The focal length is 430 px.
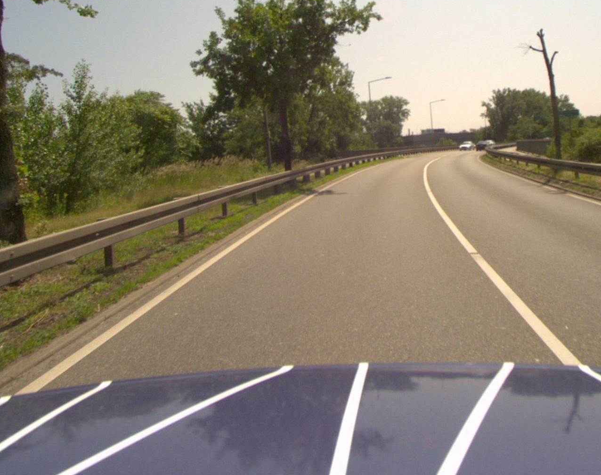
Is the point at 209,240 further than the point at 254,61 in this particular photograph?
No

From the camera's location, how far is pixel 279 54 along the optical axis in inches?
568

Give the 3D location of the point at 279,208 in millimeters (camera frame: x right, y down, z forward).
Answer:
(-483, -781, 11350)

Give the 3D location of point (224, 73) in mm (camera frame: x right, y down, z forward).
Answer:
(-2746, -6019, 15566)

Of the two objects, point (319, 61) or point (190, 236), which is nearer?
point (190, 236)

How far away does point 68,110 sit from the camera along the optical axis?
45.1ft

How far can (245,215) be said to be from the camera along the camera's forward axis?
1036 cm

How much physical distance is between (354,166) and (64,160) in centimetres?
1672

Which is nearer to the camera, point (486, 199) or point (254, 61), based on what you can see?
point (486, 199)

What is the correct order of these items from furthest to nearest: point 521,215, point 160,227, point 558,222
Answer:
point 521,215
point 558,222
point 160,227

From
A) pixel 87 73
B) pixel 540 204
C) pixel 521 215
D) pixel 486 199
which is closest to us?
pixel 521 215

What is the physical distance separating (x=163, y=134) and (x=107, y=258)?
18797 millimetres

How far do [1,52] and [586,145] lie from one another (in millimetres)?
25962

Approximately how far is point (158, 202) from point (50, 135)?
3.61 m

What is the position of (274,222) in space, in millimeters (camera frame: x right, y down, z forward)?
(-512, -374, 9947)

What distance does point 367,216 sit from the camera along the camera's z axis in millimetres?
9943

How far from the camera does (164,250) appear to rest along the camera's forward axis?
296 inches

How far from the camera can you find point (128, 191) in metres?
19.9

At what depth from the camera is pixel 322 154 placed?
3375 cm

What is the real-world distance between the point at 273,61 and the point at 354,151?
2357 centimetres

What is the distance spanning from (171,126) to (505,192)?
57.9ft

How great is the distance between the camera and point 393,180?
18177 mm

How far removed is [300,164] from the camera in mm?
29800
